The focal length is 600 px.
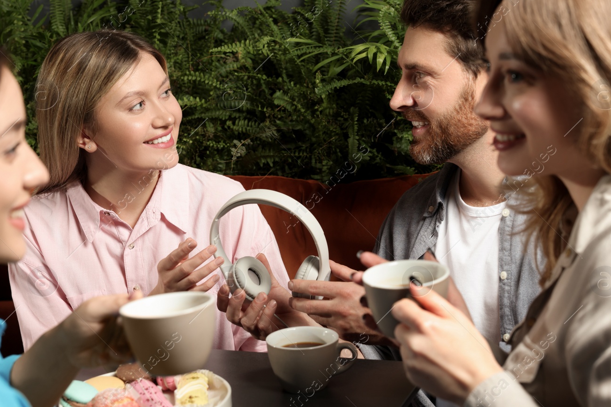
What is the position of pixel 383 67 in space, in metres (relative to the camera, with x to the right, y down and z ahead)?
(0.37, -0.64, 2.77)

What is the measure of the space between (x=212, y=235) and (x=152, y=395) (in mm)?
504

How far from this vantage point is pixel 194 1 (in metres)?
3.59

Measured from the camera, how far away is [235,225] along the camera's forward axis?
2.11m

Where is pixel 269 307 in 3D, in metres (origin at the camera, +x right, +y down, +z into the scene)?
(-0.10, 0.28, 1.65)

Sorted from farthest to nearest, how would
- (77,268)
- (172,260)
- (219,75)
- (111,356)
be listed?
1. (219,75)
2. (77,268)
3. (172,260)
4. (111,356)

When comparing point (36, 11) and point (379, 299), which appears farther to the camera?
point (36, 11)

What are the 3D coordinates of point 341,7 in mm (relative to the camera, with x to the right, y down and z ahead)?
(188, -1017, 3060)

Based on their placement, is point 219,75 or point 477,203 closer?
point 477,203

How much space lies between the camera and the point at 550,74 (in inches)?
34.9

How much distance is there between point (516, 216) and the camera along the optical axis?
189 cm

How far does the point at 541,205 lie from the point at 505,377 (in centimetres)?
41

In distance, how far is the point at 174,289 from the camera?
65.0 inches

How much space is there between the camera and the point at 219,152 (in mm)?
3131

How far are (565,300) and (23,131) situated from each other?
0.90m

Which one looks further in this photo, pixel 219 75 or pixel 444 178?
pixel 219 75

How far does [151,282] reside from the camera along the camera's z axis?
2.05 m

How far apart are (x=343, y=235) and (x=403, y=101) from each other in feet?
2.30

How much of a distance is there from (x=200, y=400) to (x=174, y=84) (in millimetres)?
2319

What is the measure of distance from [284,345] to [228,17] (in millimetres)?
2301

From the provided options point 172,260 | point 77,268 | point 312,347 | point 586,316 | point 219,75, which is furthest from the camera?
point 219,75

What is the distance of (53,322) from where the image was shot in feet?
6.39

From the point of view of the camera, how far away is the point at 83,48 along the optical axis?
201cm
